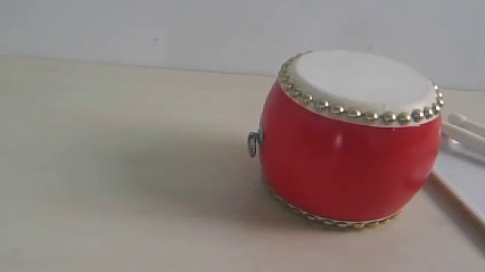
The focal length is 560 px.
the drum, width
[mm]
Answer:
132
